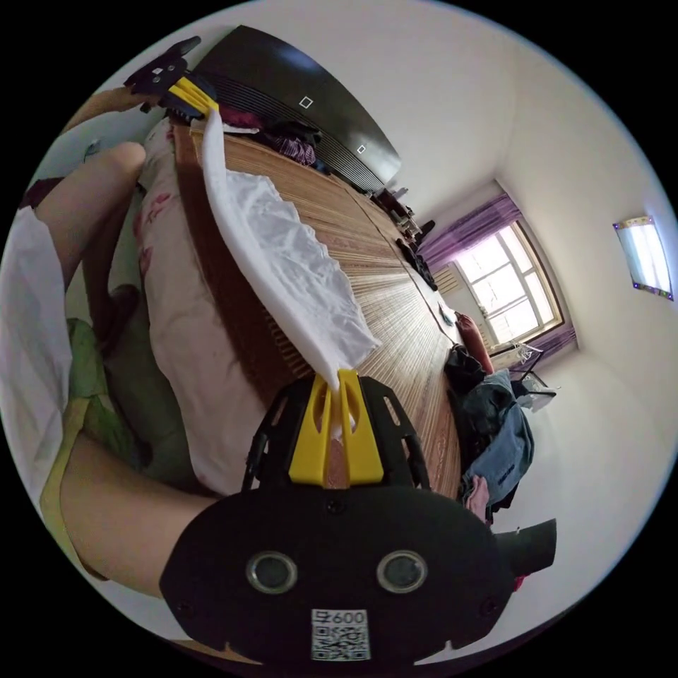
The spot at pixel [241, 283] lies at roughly 14.2 inches from the camera.
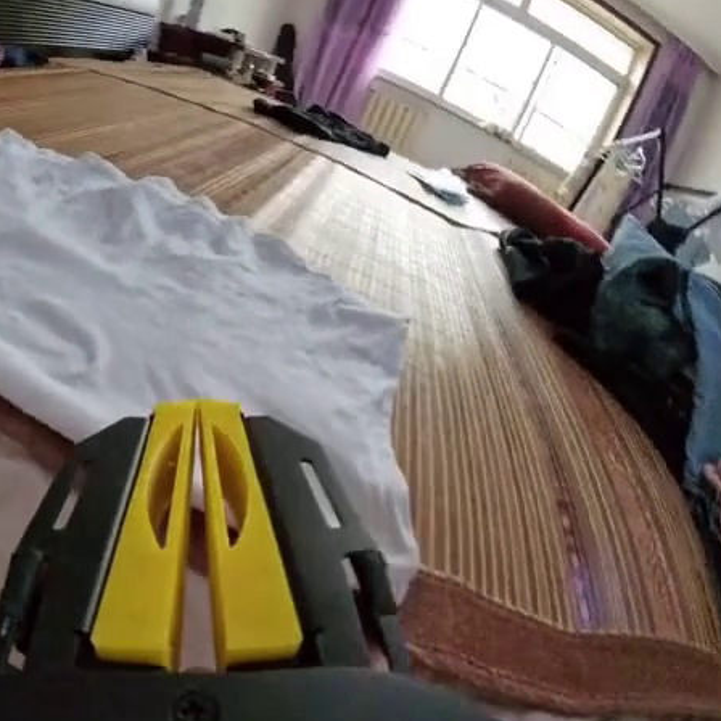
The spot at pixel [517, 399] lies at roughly 28.2 inches from the camera.
